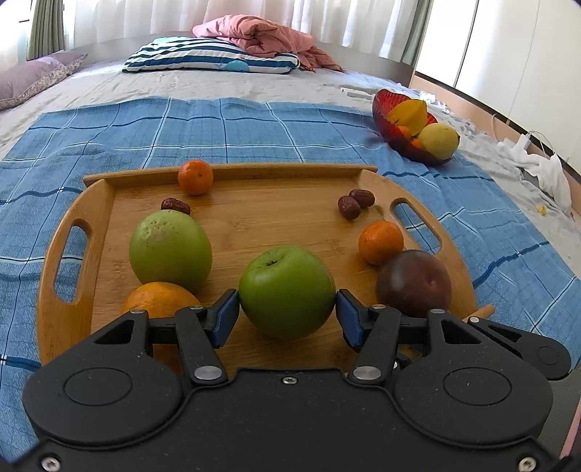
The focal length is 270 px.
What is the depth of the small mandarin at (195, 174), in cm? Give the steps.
True span ≈ 3.7 cm
Edge pixels: (195, 159), (195, 196)
Span in pixels = 196 - 159 = 37 px
Depth = focal length · true span / span in pixels = 270 · 3.7 / 37 = 27.0 cm
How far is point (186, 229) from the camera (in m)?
0.166
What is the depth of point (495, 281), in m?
0.246
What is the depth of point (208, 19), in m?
1.099
